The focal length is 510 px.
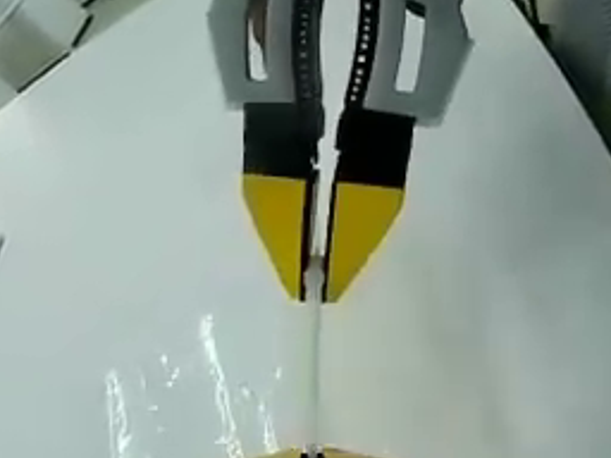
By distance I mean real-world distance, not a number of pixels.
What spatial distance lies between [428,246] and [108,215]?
28.8cm

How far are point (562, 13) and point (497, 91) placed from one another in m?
0.069

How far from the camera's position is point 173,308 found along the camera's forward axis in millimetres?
312

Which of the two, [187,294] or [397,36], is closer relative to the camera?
[397,36]

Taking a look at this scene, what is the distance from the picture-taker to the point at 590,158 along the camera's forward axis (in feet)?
0.736

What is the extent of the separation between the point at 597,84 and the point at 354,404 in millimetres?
214

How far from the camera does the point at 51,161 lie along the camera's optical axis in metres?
0.572

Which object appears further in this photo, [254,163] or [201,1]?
[201,1]

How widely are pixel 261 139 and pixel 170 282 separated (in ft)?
0.643

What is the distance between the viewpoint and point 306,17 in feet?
0.472

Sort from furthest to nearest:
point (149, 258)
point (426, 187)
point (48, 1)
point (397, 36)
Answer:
point (48, 1) → point (149, 258) → point (426, 187) → point (397, 36)

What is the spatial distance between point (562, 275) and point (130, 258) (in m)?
0.296

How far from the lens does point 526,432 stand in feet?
0.574

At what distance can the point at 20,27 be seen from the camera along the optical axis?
11.318 ft

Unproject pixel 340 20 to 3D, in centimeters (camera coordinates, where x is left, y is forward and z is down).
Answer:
(-3.0, 41.2, -18.1)

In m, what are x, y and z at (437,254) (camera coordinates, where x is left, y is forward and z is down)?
(-0.065, 0.242, 0.012)

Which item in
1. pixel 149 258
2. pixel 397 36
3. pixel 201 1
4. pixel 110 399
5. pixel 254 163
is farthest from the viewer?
pixel 201 1

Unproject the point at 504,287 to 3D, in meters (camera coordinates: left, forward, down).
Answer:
(-0.090, 0.214, 0.027)

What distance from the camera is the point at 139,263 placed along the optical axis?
356 mm

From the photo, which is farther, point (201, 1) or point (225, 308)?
point (201, 1)

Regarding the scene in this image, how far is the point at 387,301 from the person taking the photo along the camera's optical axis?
0.242 metres

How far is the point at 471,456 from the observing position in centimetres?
18.1

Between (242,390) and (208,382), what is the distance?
2.4 centimetres
